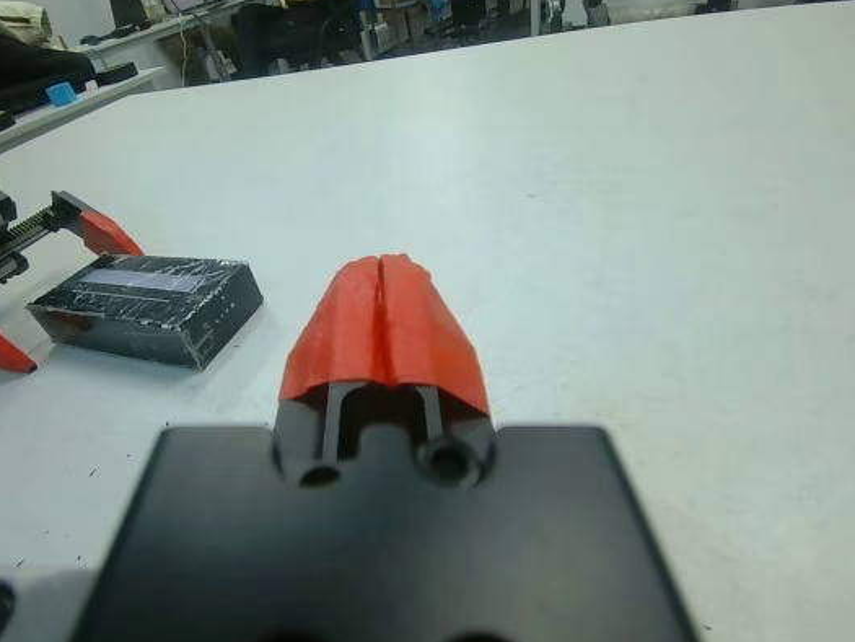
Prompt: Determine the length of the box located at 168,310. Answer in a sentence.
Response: The true length of the box located at 168,310, not its pixel size, is 122 mm.

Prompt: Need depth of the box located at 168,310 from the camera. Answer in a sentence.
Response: The box located at 168,310 lies at roughly 231 mm from the camera.

